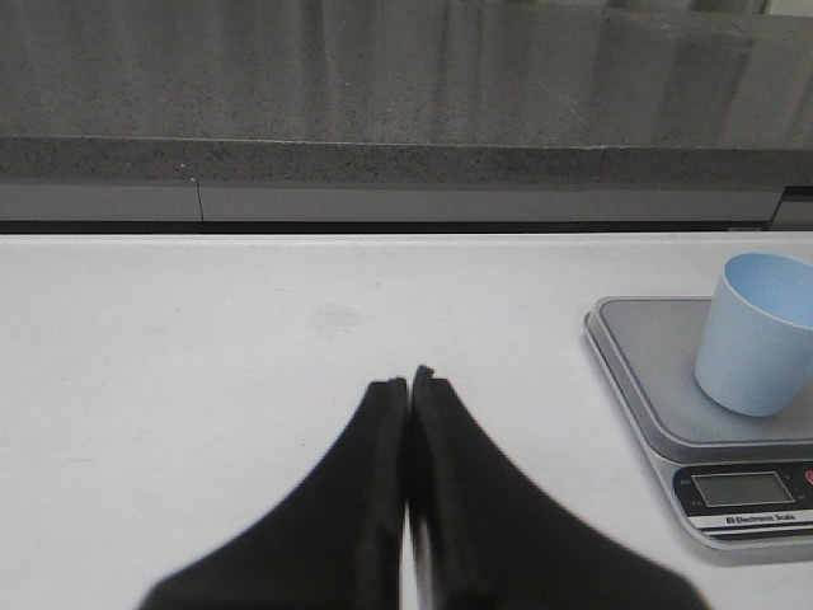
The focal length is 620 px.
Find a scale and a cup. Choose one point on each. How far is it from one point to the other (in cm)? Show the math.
Scale: at (734, 473), depth ~ 37.8 cm
Cup: at (755, 355), depth ~ 36.2 cm
Gap across the image ~ 7.3 cm
Depth gap = 37.8 - 36.2 = 1.6 cm
Total distance = sqrt(gap across the image**2 + depth gap**2) = sqrt(7.3**2 + 1.6**2) = 7.5 cm
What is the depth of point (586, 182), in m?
0.576
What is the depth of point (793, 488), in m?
0.374
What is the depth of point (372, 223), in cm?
58.8
